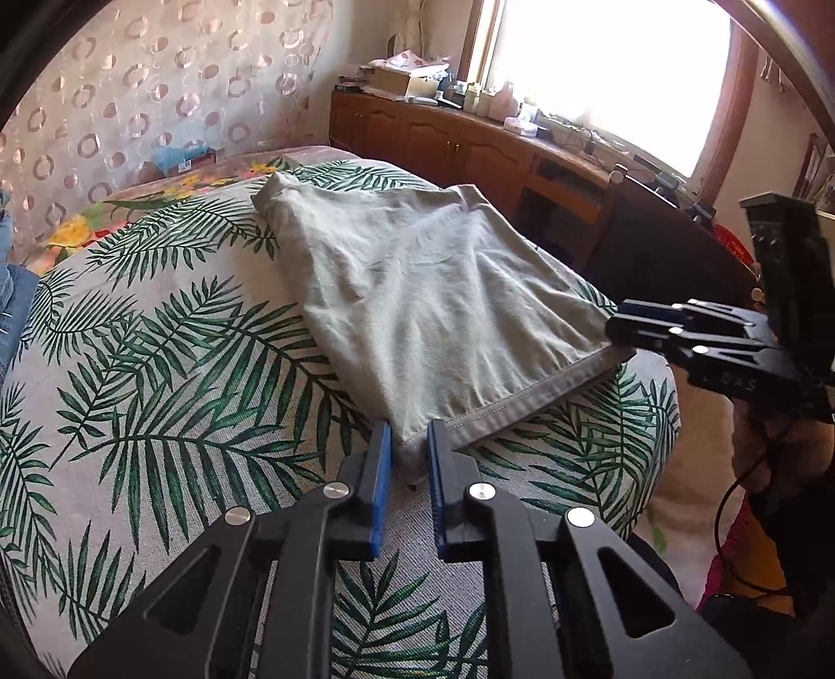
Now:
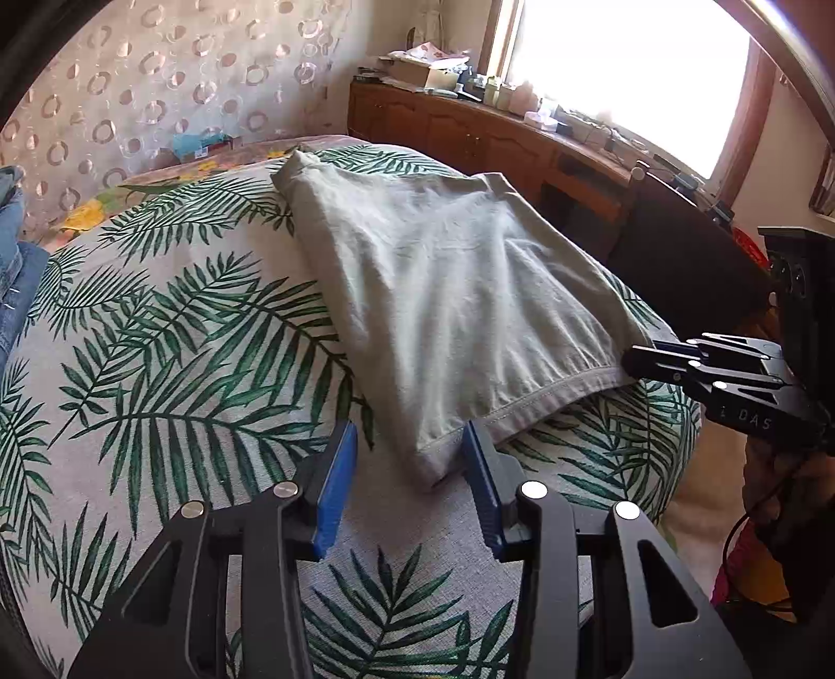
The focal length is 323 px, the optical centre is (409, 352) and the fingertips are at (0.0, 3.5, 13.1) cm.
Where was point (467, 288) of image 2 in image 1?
[439, 300]
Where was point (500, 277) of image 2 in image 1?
[472, 288]
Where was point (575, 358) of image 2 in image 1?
[544, 364]
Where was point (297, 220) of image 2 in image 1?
[277, 241]
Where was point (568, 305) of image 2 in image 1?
[539, 313]
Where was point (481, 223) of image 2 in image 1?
[454, 236]
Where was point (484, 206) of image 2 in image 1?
[457, 218]
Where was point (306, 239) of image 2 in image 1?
[285, 261]
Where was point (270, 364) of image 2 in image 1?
[254, 386]
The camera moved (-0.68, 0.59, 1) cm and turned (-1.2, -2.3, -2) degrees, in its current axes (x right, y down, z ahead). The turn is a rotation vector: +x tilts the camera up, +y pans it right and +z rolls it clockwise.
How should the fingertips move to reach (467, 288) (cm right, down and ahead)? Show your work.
Match in image 1: (439, 300)
Lens distortion: too large to triangulate
Estimated depth ≈ 18.0 cm
Right of the camera = (x − centre x) × depth / focal length = (467 − 409) × 18.0 / 323 = 3.2 cm
Down from the camera = (y − centre y) × depth / focal length = (288 − 352) × 18.0 / 323 = -3.6 cm
From the fingertips = (right, down, depth) − fingertips = (3.2, -3.6, 18.0) − (0.0, 3.5, 13.1) = (3.2, -7.1, 4.9) cm
Between the fingers? no
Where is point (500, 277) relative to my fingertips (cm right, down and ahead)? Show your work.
Match in image 1: (472, 288)
Lens distortion: too large to triangulate
Estimated depth ≈ 19.2 cm
Right of the camera ≈ 5.7 cm
Down from the camera ≈ -4.7 cm
From the fingertips = (right, down, depth) − fingertips = (5.7, -4.7, 19.2) − (0.0, 3.5, 13.1) = (5.7, -8.2, 6.1) cm
Between the fingers? no
